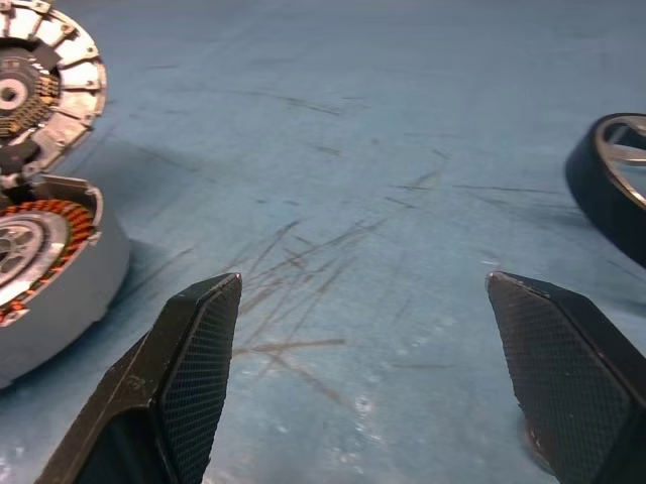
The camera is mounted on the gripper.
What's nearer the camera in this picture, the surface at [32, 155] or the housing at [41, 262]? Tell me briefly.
The housing at [41, 262].
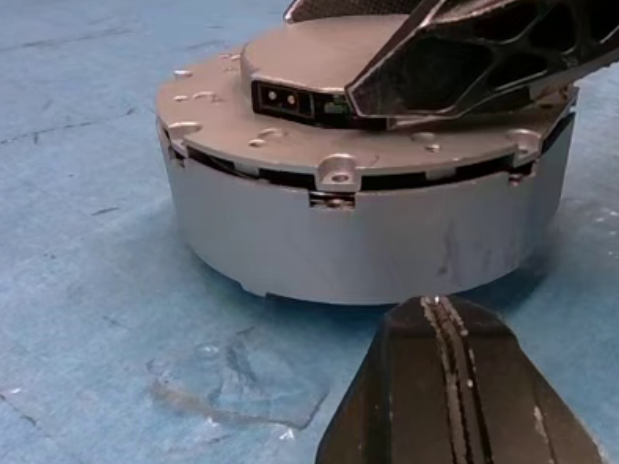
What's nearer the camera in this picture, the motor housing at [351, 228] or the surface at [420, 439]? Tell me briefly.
The surface at [420, 439].
